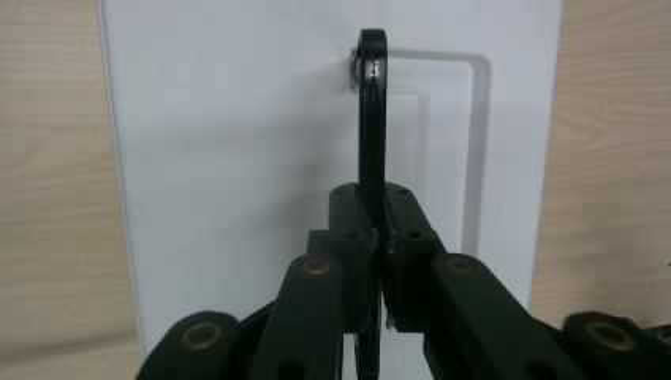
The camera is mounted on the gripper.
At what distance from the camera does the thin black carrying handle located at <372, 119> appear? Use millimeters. about 92 mm
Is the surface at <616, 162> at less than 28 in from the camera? yes
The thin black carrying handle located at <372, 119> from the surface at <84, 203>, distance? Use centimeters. about 25.6 cm
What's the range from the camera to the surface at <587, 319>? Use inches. about 2.4 in
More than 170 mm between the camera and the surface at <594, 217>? yes
